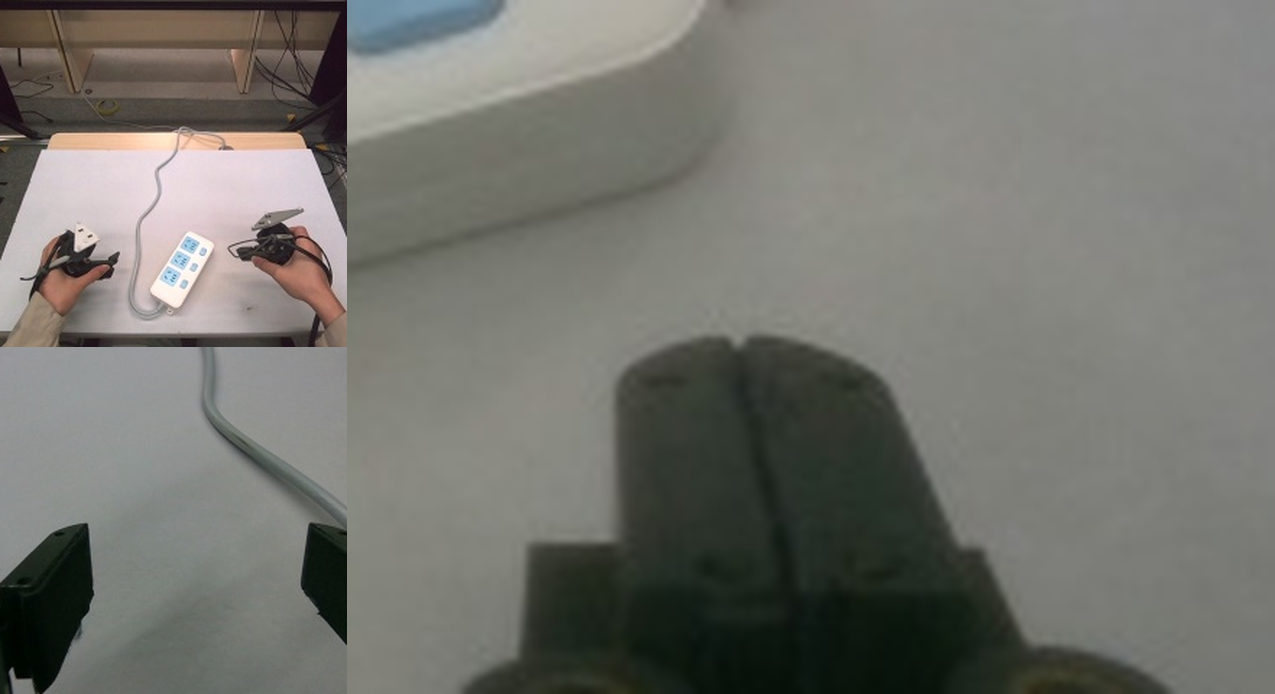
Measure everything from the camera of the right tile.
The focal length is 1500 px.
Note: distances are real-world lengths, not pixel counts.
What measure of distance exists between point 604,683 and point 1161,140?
132 millimetres

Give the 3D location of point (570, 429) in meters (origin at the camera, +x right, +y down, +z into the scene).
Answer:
(-0.029, 0.010, 0.173)

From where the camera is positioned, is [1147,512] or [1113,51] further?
[1113,51]

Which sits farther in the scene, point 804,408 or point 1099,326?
point 1099,326

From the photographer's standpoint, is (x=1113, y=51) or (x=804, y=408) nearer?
(x=804, y=408)

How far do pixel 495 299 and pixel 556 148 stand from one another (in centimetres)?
2.2

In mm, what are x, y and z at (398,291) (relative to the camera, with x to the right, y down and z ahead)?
(-51, -7, 179)

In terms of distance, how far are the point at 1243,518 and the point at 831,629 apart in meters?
0.101

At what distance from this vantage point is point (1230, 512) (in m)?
0.171

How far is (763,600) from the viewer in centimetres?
8.1

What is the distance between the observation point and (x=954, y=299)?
0.179 meters

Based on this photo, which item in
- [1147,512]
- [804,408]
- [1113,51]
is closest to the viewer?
[804,408]

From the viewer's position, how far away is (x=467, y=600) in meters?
0.166

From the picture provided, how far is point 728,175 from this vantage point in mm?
185

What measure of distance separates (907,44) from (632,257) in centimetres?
4.4

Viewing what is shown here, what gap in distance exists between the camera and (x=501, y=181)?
0.170 metres

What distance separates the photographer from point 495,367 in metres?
0.176

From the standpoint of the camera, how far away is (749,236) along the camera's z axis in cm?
18.2

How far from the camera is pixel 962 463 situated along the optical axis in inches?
6.78

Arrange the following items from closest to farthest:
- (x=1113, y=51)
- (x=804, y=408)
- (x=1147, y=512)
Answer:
(x=804, y=408)
(x=1147, y=512)
(x=1113, y=51)

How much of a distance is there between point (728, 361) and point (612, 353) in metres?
0.059

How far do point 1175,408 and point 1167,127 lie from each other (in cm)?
3.6

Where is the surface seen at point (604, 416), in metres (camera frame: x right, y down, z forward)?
(-0.025, 0.008, 0.174)
